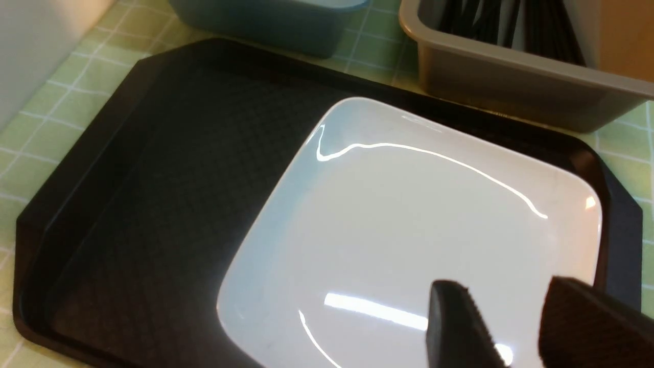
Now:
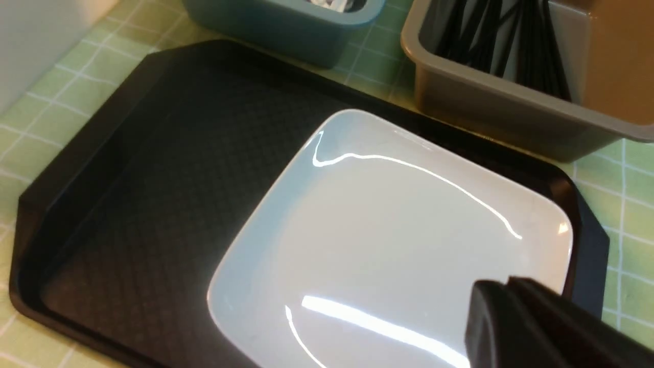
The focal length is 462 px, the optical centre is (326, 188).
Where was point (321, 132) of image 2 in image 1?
[323, 124]
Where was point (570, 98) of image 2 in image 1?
[585, 63]
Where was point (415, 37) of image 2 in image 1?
[414, 14]
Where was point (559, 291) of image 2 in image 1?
[592, 274]
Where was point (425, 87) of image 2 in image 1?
[430, 65]
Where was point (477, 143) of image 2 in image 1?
[490, 121]
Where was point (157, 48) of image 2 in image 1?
[149, 53]
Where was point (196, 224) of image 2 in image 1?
[201, 231]
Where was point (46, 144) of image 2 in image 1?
[42, 162]
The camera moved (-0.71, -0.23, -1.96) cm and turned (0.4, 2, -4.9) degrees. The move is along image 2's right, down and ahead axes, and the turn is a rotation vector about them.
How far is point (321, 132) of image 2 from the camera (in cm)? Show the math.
In image 1: (323, 124)
Lens distortion: small
With the camera's turn undone = (323, 124) rotated by (-0.4, -2, 4.9) degrees = (312, 127)
Shift in x = 312 - 321 = -9 px, too small to triangulate
Depth ≈ 41.7 cm
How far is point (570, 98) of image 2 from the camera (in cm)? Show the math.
In image 1: (585, 63)
Lens distortion: small
With the camera's turn undone = (585, 63) rotated by (-0.4, -2, 4.9) degrees = (573, 90)
Shift in y = 90 - 98 = -8 px, too small to triangulate
Depth ≈ 47.8 cm
